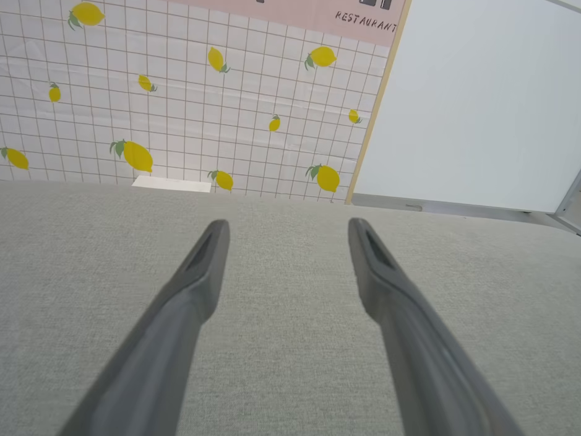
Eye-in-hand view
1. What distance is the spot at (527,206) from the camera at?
Approximately 143.5 cm.
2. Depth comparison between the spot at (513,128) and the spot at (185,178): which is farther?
Probably the spot at (513,128).
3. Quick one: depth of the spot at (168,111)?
The spot at (168,111) sits about 81.1 cm away.
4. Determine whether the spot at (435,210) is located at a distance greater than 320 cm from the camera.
nope
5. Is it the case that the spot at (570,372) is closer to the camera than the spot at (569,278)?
yep
